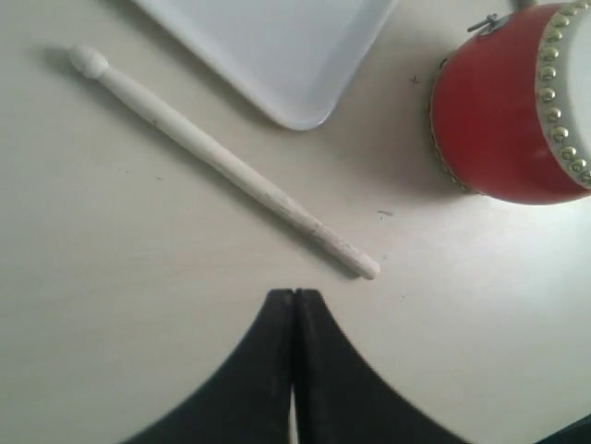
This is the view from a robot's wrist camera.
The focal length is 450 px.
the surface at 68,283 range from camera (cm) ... 23.5
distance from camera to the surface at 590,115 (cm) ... 27.9
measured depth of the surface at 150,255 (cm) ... 25.4
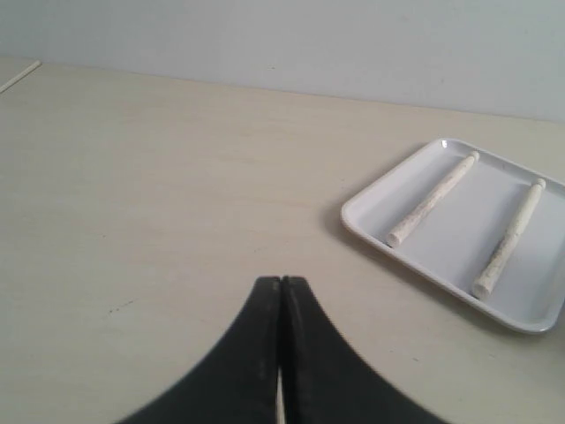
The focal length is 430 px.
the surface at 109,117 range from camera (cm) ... 54.4
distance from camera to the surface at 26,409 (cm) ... 25.3
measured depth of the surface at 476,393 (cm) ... 28.9
